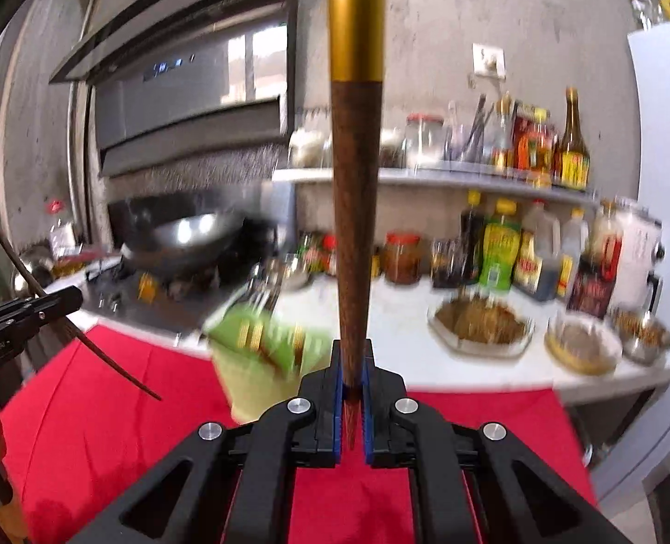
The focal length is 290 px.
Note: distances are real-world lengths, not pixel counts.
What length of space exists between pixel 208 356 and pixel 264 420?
465mm

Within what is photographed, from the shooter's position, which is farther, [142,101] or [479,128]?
[142,101]

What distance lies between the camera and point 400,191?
71.3 centimetres

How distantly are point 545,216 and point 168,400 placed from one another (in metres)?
0.885

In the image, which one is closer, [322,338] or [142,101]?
[322,338]

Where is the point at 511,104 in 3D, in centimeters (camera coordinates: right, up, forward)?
(40.5, 39.8, 48.7)

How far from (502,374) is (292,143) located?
25.63 inches

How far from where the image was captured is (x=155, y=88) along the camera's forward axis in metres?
0.663

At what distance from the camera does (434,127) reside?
54.8 cm

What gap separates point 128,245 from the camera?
2.104 ft

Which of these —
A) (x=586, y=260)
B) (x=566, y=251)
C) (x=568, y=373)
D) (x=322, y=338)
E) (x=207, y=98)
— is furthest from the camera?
(x=207, y=98)

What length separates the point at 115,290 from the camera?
71.3cm

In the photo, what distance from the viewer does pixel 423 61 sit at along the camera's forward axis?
0.561m

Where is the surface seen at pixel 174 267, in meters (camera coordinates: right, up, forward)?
(-0.369, 0.012, 0.583)

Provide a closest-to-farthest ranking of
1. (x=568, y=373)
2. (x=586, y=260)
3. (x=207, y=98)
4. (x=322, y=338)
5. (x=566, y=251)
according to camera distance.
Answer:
(x=322, y=338), (x=568, y=373), (x=586, y=260), (x=566, y=251), (x=207, y=98)

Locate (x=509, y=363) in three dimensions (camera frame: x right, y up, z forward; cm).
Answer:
(31.0, -16.2, 42.2)

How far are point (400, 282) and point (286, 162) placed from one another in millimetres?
452

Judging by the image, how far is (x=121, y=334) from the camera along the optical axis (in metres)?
0.512

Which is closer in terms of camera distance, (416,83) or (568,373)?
(568,373)

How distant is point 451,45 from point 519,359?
2.494ft

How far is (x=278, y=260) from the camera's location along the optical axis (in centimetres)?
76.2

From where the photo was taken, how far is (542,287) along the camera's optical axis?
22.97 inches

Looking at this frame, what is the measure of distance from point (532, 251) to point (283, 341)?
62.7 centimetres
